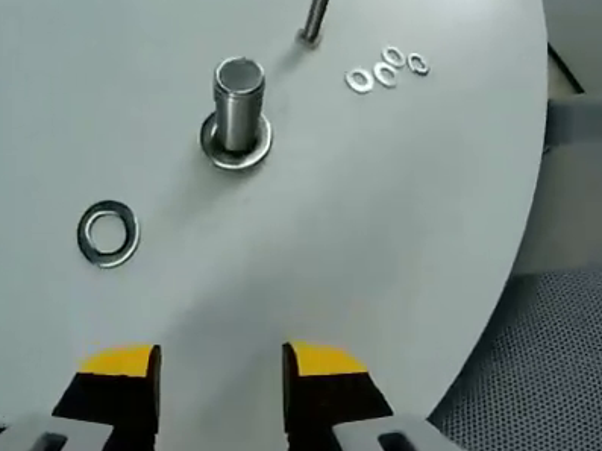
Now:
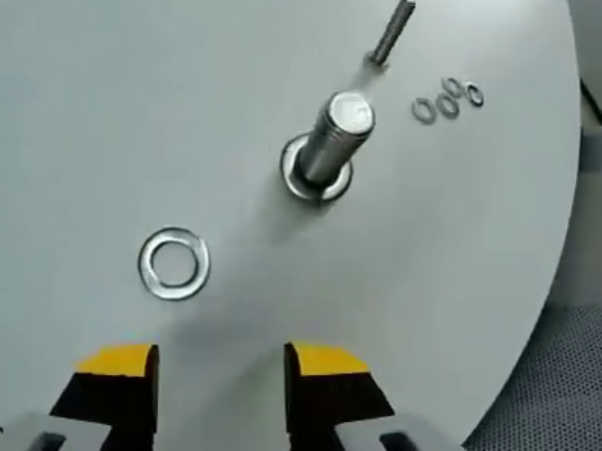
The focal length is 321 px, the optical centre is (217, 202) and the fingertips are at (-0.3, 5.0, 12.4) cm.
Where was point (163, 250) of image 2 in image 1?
[99, 222]
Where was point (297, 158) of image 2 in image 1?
[216, 129]
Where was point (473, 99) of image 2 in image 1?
[417, 69]
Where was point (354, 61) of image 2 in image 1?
[288, 40]
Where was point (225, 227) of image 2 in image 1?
[153, 197]
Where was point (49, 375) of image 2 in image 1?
[21, 354]
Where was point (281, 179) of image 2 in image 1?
[202, 150]
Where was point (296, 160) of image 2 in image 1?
[215, 131]
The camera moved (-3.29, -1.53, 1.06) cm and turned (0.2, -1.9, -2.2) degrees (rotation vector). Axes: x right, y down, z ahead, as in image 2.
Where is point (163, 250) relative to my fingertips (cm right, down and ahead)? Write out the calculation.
In image 1: (99, 222)
Lens distortion: too large to triangulate
Estimated depth ≈ 16.1 cm
Right of the camera = (x - centre x) × depth / focal length = (163 - 217) × 16.1 / 321 = -2.7 cm
Down from the camera = (y - centre y) × depth / focal length = (250 - 202) × 16.1 / 321 = 2.4 cm
From the fingertips = (right, down, depth) - fingertips = (-2.7, 2.4, 16.1) - (-0.3, 5.0, 12.4) = (-2.4, -2.6, 3.7) cm
Between the fingers? no
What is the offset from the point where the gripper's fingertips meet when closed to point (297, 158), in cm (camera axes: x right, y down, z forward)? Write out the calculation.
In image 1: (216, 129)
Lens distortion: small
With the camera's turn undone = (216, 129) rotated by (-0.2, 1.9, 2.2) degrees = (229, 130)
Parallax in x = 229 - 297 = -68 px
Pixels from centre = 229 - 217 = 12 px
Depth = (focal length × move right - pixels from centre × move ahead) / parallax = (321 × (-3.29) - 12 × 1.06) / (-68) = (-1056.09 - 12.72) / (-68) = -1068.81 / (-68) = 15.7 cm
Right of the camera = (x - centre x) × depth / focal length = (297 - 217) × 15.7 / 321 = 3.9 cm
Down from the camera = (y - centre y) × depth / focal length = (158 - 202) × 15.7 / 321 = -2.2 cm
From the fingertips = (right, down, depth) - fingertips = (3.9, -2.2, 15.7) - (-0.3, 5.0, 12.4) = (4.2, -7.2, 3.3) cm
Between the fingers? no
